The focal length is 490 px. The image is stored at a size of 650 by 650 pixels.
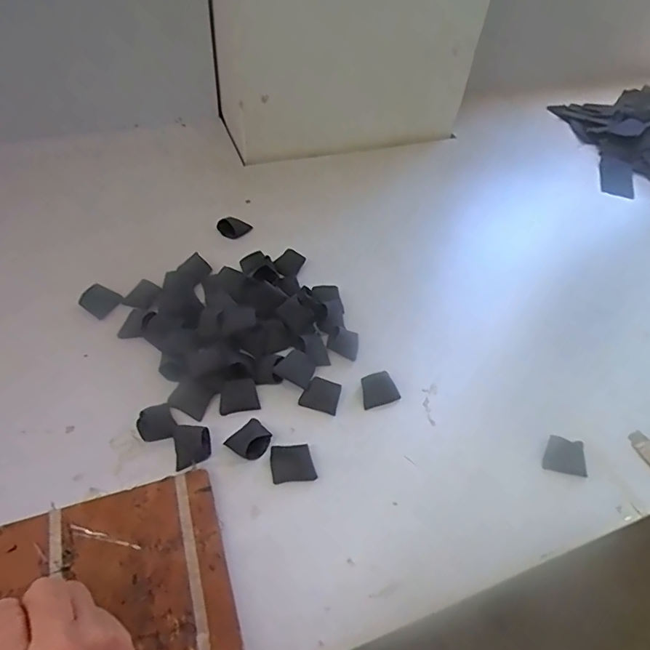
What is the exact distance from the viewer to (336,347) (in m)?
0.589

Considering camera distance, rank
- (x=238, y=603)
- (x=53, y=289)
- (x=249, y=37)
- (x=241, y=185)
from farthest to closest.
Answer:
(x=241, y=185), (x=249, y=37), (x=53, y=289), (x=238, y=603)

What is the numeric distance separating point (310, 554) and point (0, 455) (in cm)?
33.0

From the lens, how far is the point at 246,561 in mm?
431

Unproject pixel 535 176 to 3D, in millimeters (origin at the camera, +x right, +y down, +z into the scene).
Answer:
(396, -280, 915)

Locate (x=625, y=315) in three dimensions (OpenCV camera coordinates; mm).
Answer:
(419, -13, 678)

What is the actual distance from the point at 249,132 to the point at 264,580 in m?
0.701

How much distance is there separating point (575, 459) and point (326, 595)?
0.293 meters

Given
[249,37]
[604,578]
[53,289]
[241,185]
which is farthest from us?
[604,578]

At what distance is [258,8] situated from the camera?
0.698 metres

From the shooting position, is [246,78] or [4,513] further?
[246,78]

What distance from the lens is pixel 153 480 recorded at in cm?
47.0

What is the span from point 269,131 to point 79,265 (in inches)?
16.45

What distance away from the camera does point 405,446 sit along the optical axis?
1.716 feet

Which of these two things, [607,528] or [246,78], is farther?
[246,78]

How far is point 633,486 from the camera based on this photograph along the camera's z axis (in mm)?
511

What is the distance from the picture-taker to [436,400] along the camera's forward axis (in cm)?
56.3

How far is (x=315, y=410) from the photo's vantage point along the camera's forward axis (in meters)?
0.541

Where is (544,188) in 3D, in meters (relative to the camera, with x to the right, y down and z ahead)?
(0.404, -0.251, 0.894)

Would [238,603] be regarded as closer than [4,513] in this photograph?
Yes

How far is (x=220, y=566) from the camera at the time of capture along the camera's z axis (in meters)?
0.424

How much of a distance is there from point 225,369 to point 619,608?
1.204 meters

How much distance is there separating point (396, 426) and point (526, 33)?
3.353ft
